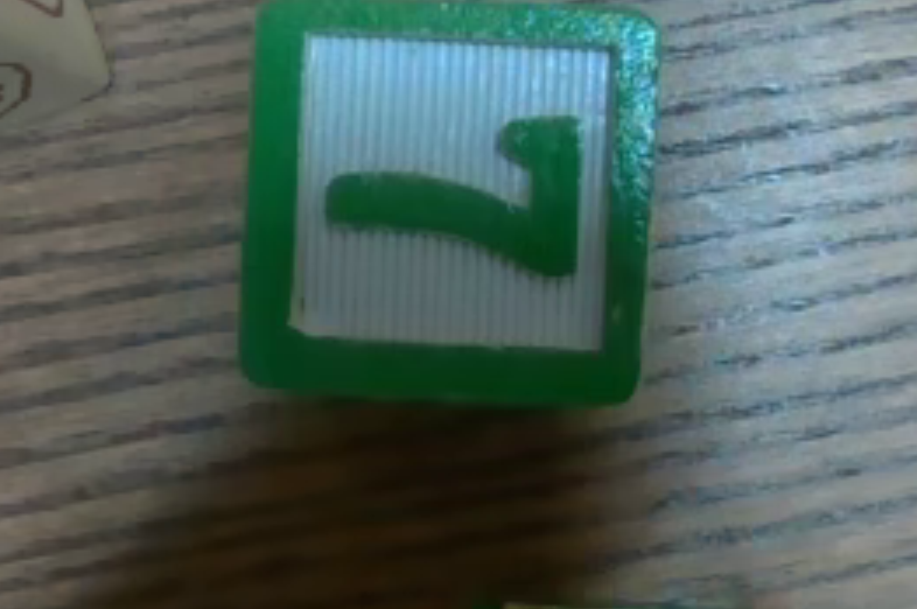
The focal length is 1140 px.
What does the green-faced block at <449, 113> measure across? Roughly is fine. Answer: Around 3 cm across.
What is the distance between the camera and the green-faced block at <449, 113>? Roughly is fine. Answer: It's about 8 cm away.
